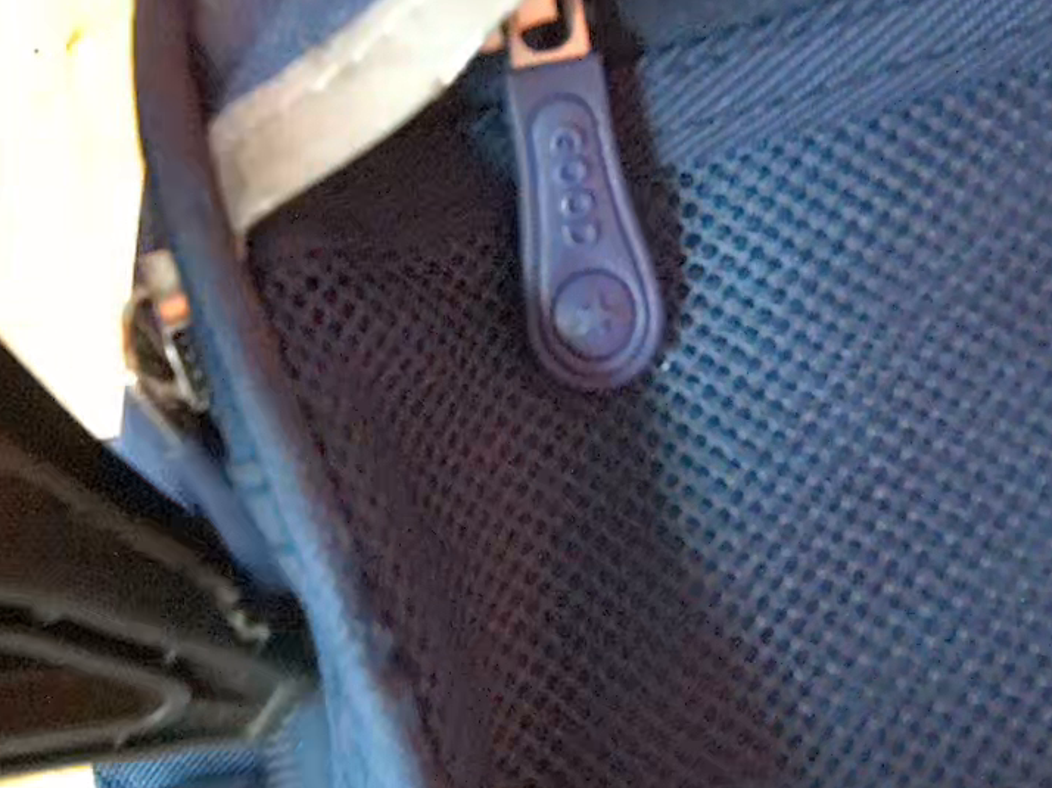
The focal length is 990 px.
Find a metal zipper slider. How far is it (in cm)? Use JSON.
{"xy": [594, 305], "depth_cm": 9.9}
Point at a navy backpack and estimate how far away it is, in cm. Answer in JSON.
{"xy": [1015, 318], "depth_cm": 9.5}
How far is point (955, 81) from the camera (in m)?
0.097
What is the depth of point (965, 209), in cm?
9.6
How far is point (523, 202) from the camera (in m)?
0.098
